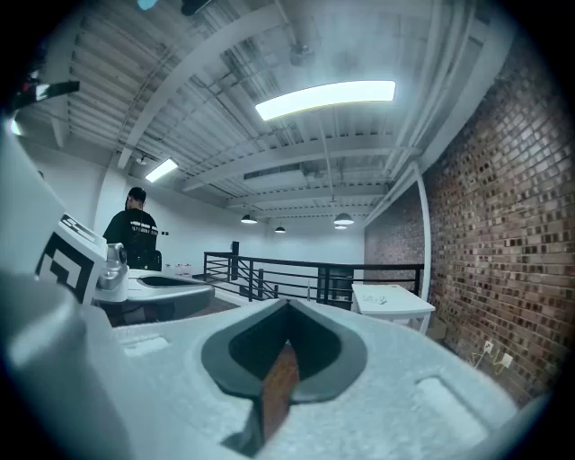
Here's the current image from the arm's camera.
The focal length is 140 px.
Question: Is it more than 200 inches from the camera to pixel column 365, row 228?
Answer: yes

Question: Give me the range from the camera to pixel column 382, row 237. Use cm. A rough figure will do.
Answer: About 389 centimetres from the camera.

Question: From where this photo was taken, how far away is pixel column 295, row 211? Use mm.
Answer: I'd say 6010 millimetres.

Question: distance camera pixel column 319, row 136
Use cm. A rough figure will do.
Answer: About 196 centimetres.

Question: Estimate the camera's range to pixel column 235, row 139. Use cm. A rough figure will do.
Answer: It's 207 centimetres away.

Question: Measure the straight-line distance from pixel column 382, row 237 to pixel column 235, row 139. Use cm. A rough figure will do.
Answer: It comes to 472 centimetres.

